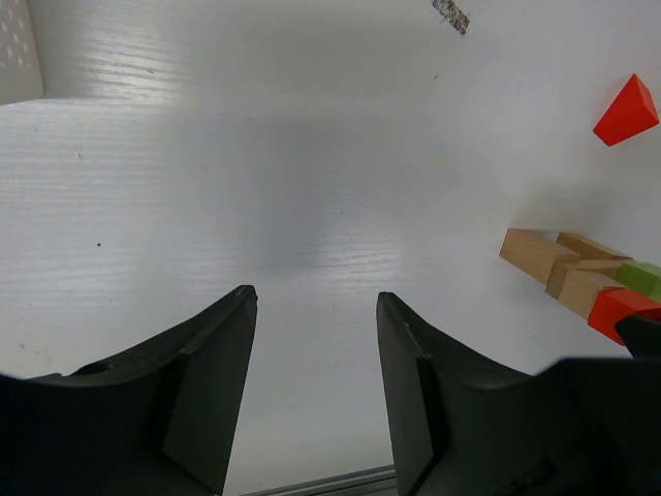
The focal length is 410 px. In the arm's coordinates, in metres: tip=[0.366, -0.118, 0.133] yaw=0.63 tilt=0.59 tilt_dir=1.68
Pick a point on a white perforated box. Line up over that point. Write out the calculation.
White perforated box: pixel (22, 83)
Where the gripper would land: (262, 210)
Offset right in the image ≈ -0.105 m
Offset up in the image ≈ 0.074 m
Image right, in the arm's axes = (cos(yaw), sin(yaw)) = (cos(0.63), sin(0.63)) = (0.808, 0.589)
Image up, in the arm's axes = (-sin(yaw), cos(yaw)) = (-0.589, 0.808)
Move = offset right × image right + offset up × image up = -0.105 × (0.808, 0.589) + 0.074 × (-0.589, 0.808) = (-0.128, -0.002) m
New position = tip + move = (0.366, -0.118) + (-0.128, -0.002) = (0.238, -0.120) m
Distance to move = √((-0.128)² + (-0.002)²) = 0.128 m
Lined up already (within 0.02 m)? 0.128 ≥ 0.02, so no
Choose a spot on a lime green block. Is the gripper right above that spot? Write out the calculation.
Lime green block: pixel (641, 276)
Where the gripper would land: (262, 210)
Offset right in the image ≈ 0.239 m
Offset up in the image ≈ -0.043 m
Image right, in the arm's axes = (cos(yaw), sin(yaw)) = (cos(0.63), sin(0.63)) = (0.808, 0.589)
Image up, in the arm's axes = (-sin(yaw), cos(yaw)) = (-0.589, 0.808)
Move = offset right × image right + offset up × image up = 0.239 × (0.808, 0.589) + (-0.043) × (-0.589, 0.808) = (0.218, 0.106) m
New position = tip + move = (0.366, -0.118) + (0.218, 0.106) = (0.584, -0.012) m
Distance to move = √(0.218² + 0.106²) = 0.242 m
Lined up (within 0.02 m)? 0.242 ≥ 0.02, so no
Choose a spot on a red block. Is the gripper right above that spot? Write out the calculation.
Red block: pixel (632, 114)
Where the gripper would land: (262, 210)
Offset right in the image ≈ 0.267 m
Offset up in the image ≈ 0.056 m
Image right, in the arm's axes = (cos(yaw), sin(yaw)) = (cos(0.63), sin(0.63)) = (0.808, 0.589)
Image up, in the arm's axes = (-sin(yaw), cos(yaw)) = (-0.589, 0.808)
Move = offset right × image right + offset up × image up = 0.267 × (0.808, 0.589) + 0.056 × (-0.589, 0.808) = (0.183, 0.203) m
New position = tip + move = (0.366, -0.118) + (0.183, 0.203) = (0.549, 0.085) m
Distance to move = √(0.183² + 0.203²) = 0.273 m
Lined up (within 0.02 m)? 0.273 ≥ 0.02, so no
